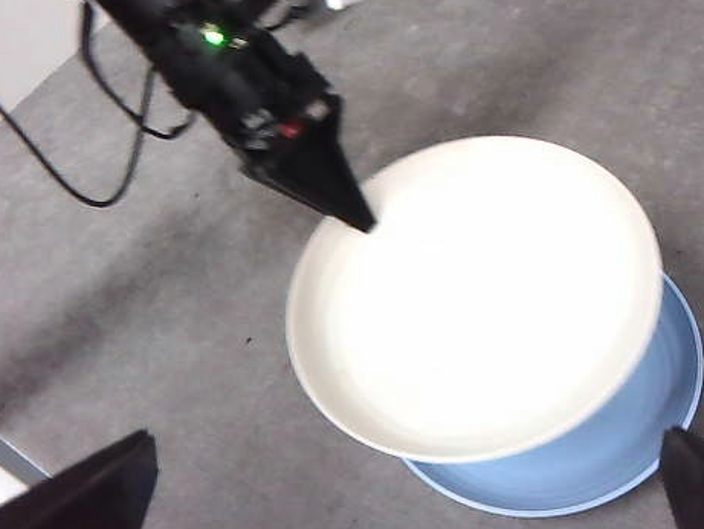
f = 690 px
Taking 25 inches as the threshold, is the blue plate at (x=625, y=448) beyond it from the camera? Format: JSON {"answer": false}
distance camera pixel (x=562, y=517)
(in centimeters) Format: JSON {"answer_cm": 37.6}
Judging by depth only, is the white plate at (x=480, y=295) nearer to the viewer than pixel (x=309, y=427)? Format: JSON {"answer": true}
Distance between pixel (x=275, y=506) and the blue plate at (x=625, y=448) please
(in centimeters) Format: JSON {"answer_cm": 21.7}
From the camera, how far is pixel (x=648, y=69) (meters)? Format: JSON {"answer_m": 0.553}
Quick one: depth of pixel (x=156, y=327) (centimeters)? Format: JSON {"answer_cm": 55.6}
